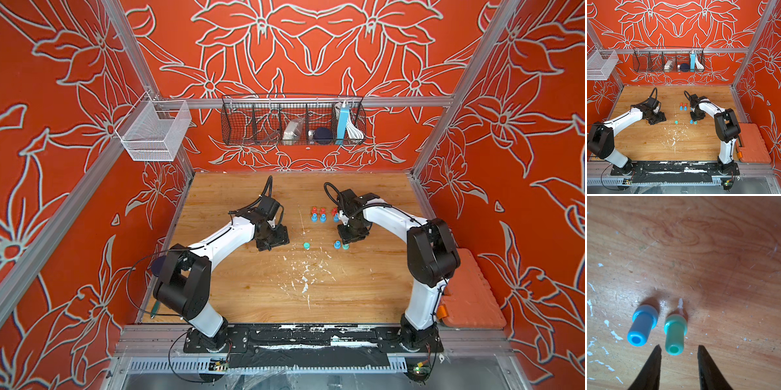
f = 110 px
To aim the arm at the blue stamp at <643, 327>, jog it 0.032 meters left and 0.018 meters up.
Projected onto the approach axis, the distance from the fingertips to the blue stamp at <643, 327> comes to 0.010 meters.
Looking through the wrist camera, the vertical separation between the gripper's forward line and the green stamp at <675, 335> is 0.007 meters up.
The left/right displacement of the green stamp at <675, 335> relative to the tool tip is 0.005 meters left.
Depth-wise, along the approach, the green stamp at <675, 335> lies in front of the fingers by 0.011 meters.
